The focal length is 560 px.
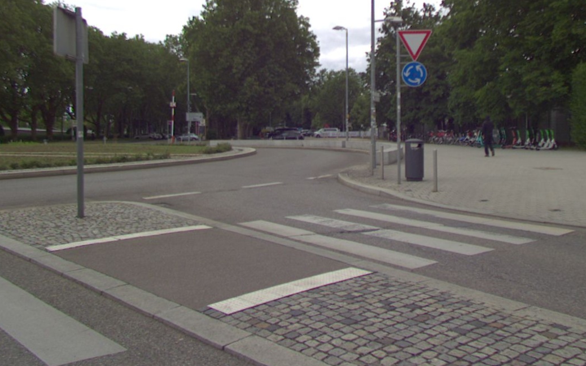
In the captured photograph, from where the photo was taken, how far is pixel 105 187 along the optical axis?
15033 millimetres

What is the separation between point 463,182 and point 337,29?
2762 centimetres

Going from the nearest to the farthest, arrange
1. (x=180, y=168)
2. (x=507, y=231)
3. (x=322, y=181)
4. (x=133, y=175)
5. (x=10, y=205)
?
(x=507, y=231) < (x=10, y=205) < (x=322, y=181) < (x=133, y=175) < (x=180, y=168)

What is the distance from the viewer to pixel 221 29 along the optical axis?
66.3m

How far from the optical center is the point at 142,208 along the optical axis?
11.1m

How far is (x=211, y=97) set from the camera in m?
67.5

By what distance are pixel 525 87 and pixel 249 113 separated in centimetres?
3920

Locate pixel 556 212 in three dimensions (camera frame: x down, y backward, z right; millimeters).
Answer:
(485, -9368, 4400)

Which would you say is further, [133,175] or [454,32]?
[454,32]

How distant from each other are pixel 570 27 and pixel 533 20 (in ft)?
6.23

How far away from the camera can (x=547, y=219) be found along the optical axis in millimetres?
8938

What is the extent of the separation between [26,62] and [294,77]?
33348mm

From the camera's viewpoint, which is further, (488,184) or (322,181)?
(322,181)

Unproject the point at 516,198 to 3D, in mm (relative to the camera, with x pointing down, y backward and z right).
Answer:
(285, -11101, 4416)

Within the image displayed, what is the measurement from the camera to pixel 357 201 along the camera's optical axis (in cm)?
1171

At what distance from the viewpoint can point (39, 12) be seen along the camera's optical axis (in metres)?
77.6

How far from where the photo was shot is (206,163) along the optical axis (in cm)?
2329

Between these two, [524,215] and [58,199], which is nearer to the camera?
[524,215]

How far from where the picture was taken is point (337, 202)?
11.9m

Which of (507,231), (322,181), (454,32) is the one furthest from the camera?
(454,32)

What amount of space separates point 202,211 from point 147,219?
1.31 metres

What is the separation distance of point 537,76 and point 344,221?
77.4 ft

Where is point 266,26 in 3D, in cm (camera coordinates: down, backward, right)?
(-1773, -6457, -306)
